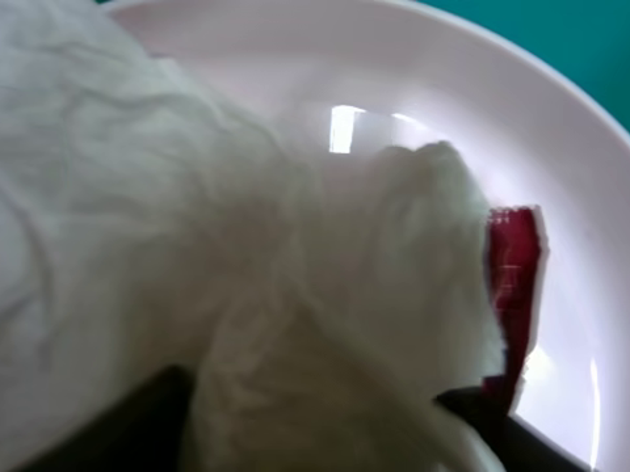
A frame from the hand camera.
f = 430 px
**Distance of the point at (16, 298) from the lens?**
about 3.7 inches

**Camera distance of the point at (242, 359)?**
about 3.8 inches

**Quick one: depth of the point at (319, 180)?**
about 3.9 inches

